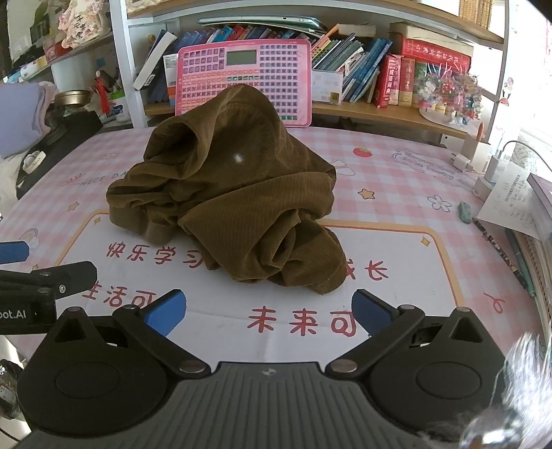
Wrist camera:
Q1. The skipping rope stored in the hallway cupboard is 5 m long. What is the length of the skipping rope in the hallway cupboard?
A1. 5 m

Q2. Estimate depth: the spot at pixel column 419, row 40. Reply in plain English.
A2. Looks like 40.5 centimeters.

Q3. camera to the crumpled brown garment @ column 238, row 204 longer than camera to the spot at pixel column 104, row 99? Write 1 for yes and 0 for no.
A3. 0

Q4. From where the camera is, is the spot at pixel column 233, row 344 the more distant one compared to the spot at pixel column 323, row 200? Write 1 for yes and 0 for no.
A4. 0

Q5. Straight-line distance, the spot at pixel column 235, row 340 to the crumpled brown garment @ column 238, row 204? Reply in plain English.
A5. Around 11.8 centimeters, point to point.

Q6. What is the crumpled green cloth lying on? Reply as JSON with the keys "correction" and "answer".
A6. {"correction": "The crumpled cloth is brown, not green.", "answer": "a table with a pink checked covering"}

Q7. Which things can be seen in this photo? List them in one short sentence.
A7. There is a crumpled brown cloth on a pink checked table, a shelf of books, a pink-and-white panel with a grid, a pencil, some papers and black gripper parts.

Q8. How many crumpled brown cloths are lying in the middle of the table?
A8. Just one

